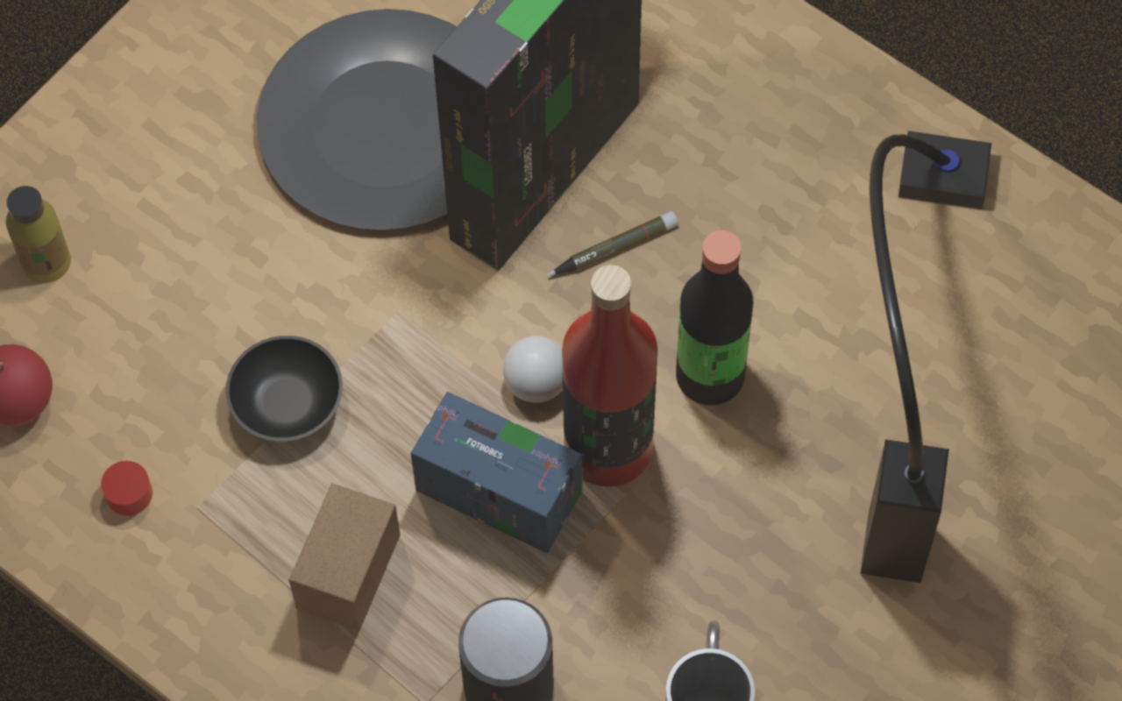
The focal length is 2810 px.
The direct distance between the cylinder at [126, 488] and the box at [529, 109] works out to 0.5m.
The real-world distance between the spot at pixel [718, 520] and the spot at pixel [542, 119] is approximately 0.4m.
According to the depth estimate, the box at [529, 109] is 2.3m from the camera.
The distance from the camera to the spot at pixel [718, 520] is 2.4m.
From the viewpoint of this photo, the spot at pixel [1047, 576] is 2.3m away.
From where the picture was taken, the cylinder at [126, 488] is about 2.4m away.
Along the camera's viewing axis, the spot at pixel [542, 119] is 2.3m out.
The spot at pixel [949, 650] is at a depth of 2.3m.
